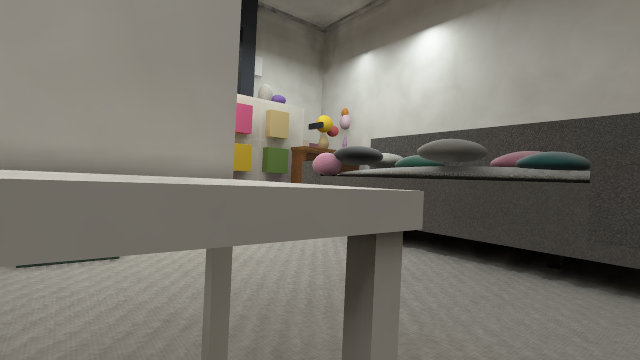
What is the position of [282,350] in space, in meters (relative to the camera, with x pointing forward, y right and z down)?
(0.835, -0.095, 0.433)

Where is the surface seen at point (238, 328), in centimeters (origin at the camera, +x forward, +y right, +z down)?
(94.5, -23.4, 42.7)

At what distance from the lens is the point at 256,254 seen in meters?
1.867

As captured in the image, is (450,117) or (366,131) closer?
(450,117)

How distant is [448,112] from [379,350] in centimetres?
351.0

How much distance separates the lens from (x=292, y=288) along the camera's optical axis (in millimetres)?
1313

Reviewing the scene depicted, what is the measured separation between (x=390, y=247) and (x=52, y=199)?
23.9 cm

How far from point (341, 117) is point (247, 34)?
1.655m

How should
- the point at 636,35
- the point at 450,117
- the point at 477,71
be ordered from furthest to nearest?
the point at 450,117, the point at 477,71, the point at 636,35

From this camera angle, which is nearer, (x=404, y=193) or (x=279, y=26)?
(x=404, y=193)

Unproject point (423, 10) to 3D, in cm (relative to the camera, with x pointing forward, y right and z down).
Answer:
(373.1, 117.5, -192.4)

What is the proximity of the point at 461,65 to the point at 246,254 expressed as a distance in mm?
2857

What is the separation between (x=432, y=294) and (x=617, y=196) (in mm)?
893

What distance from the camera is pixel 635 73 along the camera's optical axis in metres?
2.312

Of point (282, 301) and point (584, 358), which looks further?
point (282, 301)

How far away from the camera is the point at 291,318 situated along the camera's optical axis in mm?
1030

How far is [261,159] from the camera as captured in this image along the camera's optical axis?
145.51 inches

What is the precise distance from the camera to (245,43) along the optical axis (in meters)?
4.286

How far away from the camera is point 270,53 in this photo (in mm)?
4592

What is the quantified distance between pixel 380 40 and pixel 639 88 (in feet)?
8.806

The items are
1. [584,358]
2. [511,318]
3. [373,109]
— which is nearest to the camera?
[584,358]

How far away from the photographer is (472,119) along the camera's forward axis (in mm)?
3230

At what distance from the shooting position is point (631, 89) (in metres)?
2.325
